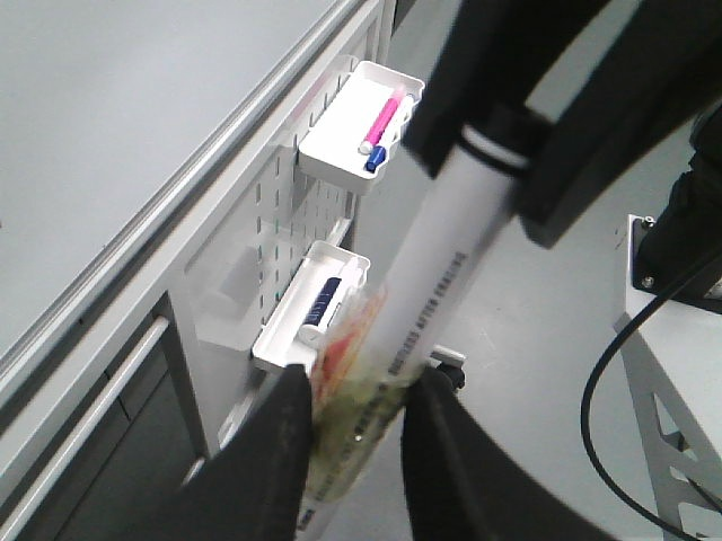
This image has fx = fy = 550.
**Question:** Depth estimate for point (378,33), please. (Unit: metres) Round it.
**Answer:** Roughly 0.68 m

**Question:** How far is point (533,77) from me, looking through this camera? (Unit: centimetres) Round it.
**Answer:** Roughly 9 cm

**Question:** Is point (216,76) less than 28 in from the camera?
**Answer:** Yes

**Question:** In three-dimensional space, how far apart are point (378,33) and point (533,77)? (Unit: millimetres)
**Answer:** Roughly 633 mm

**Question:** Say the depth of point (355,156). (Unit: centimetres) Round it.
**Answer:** Roughly 58 cm

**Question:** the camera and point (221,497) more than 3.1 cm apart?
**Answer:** Yes

